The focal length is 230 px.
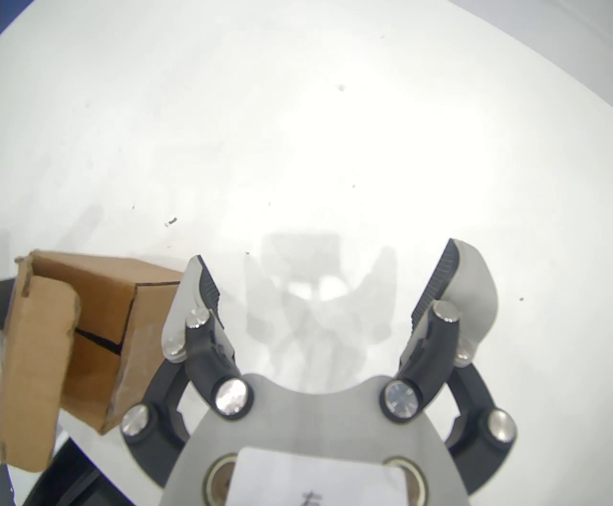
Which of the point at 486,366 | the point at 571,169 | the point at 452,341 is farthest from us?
the point at 571,169

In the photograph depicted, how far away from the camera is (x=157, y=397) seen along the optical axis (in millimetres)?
69

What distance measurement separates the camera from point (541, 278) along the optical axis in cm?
19.3

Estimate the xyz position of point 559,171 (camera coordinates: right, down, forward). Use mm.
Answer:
(233, -66, 211)

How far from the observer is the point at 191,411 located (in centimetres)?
17.3

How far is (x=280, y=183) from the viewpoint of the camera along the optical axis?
0.211 meters

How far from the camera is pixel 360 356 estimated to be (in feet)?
0.599

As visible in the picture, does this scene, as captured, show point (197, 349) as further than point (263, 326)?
No

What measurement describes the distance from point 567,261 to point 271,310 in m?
0.261

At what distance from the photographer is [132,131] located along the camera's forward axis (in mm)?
223

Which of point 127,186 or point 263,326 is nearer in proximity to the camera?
point 263,326

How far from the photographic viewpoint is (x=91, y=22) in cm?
25.7

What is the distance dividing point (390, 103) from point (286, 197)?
13.9cm

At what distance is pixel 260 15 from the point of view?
250 mm

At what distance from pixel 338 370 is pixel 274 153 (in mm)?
199

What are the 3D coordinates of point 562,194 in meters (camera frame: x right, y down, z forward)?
(0.231, -0.043, 0.207)

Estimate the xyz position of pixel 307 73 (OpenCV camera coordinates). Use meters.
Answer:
(-0.009, -0.174, 0.234)

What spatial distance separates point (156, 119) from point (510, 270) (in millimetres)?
366

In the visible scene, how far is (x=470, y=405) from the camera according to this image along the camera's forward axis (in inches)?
2.77

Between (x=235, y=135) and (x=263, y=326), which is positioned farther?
(x=235, y=135)

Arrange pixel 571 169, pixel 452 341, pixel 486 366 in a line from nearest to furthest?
pixel 452 341, pixel 486 366, pixel 571 169

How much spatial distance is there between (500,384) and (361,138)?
241 mm

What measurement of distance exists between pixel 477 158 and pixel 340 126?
13.2cm
